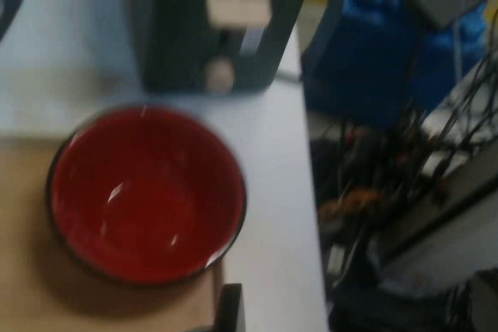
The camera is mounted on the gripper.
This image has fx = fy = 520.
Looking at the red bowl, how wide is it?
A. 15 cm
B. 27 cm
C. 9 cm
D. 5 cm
A. 15 cm
